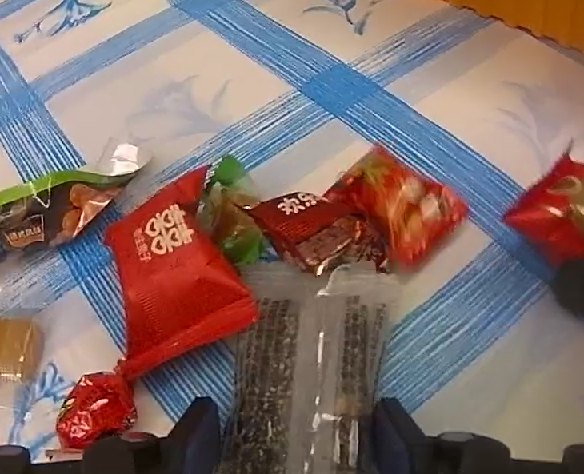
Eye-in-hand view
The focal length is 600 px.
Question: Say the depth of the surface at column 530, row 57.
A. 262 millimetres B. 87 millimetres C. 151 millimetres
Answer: A

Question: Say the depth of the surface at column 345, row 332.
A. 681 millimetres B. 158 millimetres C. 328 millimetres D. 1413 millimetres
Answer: B

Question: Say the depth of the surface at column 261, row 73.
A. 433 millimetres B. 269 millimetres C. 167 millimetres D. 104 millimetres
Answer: B

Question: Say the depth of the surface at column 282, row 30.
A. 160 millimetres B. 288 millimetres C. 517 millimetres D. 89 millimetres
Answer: B

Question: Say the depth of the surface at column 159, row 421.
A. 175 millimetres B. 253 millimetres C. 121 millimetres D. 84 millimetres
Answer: A

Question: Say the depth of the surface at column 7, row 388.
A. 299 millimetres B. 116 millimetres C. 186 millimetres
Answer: C

